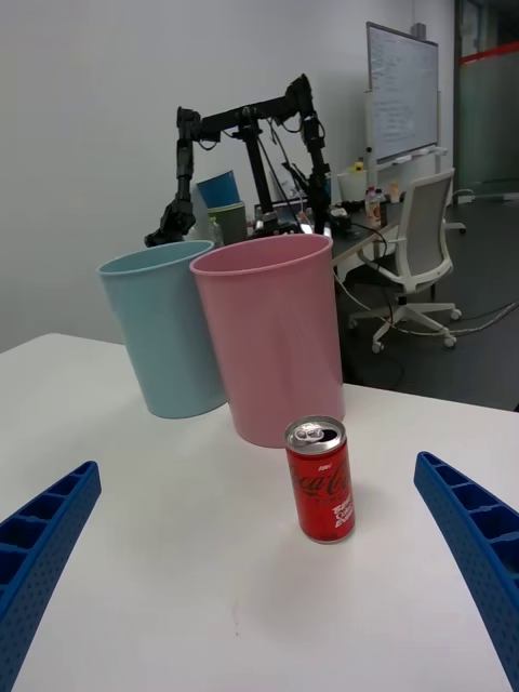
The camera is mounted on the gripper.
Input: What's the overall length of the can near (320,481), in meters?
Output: 0.113
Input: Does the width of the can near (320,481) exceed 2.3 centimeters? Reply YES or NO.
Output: YES
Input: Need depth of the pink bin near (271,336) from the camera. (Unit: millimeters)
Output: 446
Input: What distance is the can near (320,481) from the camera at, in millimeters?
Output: 344
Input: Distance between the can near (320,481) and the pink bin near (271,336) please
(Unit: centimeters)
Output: 16.2
